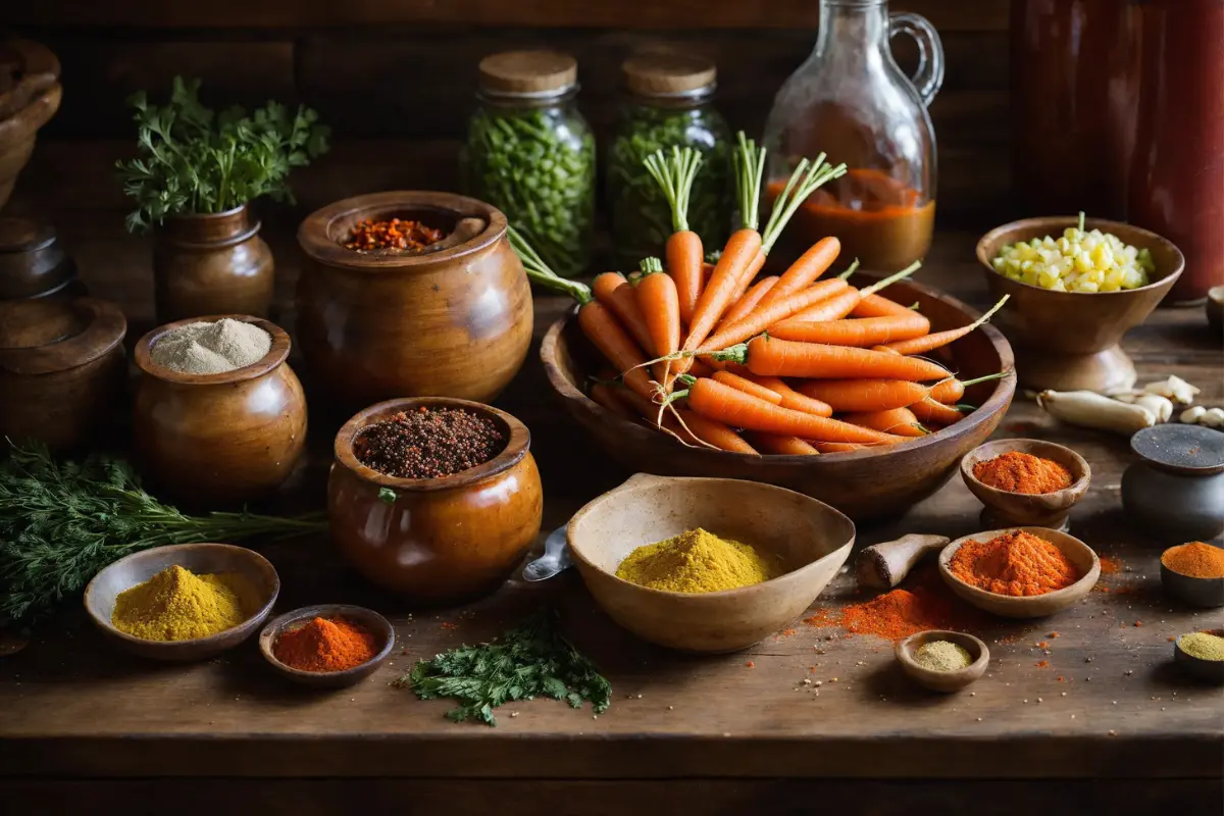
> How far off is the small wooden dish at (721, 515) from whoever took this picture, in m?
Maybe 1.44 m.
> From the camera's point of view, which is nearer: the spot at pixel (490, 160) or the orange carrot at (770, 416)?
Going with the orange carrot at (770, 416).
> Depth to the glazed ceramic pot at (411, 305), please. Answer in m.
About 1.56 m.
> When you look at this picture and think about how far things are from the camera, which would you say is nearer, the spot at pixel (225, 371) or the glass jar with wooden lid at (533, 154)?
The spot at pixel (225, 371) sits closer.
